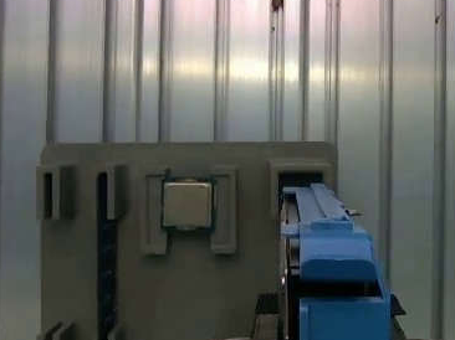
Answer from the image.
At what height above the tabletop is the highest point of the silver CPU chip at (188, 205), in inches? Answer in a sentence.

Measured up from the tabletop, the highest point of the silver CPU chip at (188, 205) is at 0.9 inches.

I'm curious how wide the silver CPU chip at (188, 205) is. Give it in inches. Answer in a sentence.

In reality, the silver CPU chip at (188, 205) is 1.2 inches wide.

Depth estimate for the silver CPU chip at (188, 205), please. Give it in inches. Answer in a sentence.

Seen from the camera, the silver CPU chip at (188, 205) lies at a depth of 13.1 inches.

